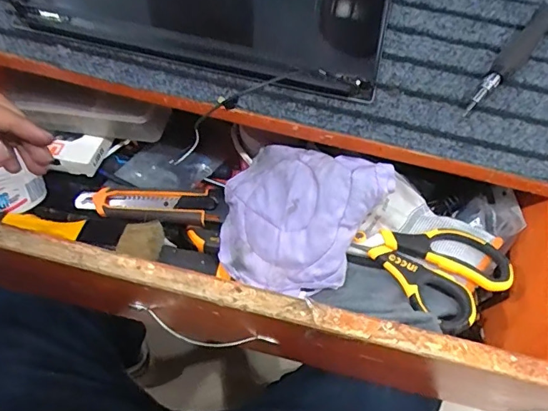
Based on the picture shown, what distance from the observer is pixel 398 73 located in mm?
405

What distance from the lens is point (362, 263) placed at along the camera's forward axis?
1.306ft

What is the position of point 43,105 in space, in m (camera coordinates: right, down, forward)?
(-0.234, -0.102, 0.469)

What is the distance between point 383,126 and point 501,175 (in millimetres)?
102

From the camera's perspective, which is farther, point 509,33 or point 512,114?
point 509,33

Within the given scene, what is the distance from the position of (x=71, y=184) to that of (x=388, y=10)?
397 mm

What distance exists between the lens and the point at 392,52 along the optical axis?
0.414 metres

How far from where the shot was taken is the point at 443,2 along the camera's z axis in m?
0.449

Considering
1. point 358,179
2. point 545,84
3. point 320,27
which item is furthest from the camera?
point 320,27

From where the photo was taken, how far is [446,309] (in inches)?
14.48

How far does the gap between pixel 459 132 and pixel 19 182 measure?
407 millimetres

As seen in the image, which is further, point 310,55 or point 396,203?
point 310,55

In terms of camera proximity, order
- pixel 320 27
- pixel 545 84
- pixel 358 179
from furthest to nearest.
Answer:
pixel 320 27 → pixel 545 84 → pixel 358 179

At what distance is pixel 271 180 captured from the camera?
1.375 ft

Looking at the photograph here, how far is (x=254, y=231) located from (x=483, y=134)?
20.8 centimetres

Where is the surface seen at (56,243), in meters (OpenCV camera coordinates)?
(-0.155, 0.027, 0.328)

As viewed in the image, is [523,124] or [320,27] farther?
[320,27]

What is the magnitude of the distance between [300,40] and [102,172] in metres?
0.627

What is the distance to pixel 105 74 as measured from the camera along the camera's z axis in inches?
15.37

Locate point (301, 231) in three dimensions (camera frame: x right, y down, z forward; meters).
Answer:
(0.023, 0.022, 0.389)

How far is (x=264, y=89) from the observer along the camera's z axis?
389mm

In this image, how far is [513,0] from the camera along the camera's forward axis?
0.450m

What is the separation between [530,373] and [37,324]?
18.32 inches
